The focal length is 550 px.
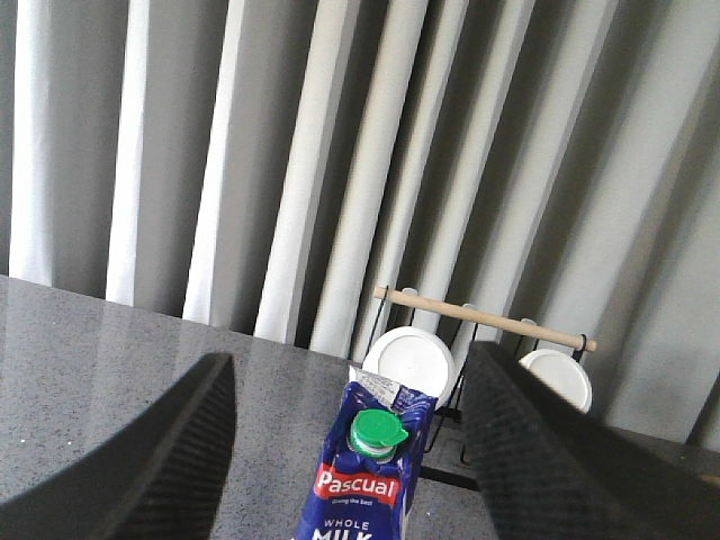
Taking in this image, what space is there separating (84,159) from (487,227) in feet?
1.869

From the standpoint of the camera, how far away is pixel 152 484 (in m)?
0.072

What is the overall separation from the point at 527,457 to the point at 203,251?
73.5 centimetres

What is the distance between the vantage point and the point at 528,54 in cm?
68.3

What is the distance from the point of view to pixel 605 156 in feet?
2.311

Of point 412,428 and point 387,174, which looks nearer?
point 412,428

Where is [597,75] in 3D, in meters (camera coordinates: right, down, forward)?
(0.295, -0.210, 0.690)

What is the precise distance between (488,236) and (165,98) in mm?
466

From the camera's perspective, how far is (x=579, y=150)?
714mm

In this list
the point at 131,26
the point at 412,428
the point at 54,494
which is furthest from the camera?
the point at 131,26

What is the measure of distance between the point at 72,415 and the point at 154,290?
0.269 metres

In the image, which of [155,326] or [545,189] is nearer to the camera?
[545,189]

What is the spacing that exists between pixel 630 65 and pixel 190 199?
23.84 inches

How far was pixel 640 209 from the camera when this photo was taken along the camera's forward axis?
0.698 meters

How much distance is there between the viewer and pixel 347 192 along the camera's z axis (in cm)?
74.8

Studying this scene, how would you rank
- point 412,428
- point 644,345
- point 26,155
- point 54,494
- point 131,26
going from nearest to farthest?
1. point 54,494
2. point 412,428
3. point 131,26
4. point 26,155
5. point 644,345

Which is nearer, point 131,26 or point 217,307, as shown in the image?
point 131,26

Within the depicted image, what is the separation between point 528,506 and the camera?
0.086 m

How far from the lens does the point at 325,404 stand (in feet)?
2.281

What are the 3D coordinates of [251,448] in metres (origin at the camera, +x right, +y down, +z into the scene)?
(-0.116, 0.216, 0.590)

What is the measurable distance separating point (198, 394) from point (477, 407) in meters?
0.053

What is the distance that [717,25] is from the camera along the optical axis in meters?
0.617

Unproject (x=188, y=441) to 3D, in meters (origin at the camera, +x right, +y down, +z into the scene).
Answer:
(-0.026, 0.030, 0.085)
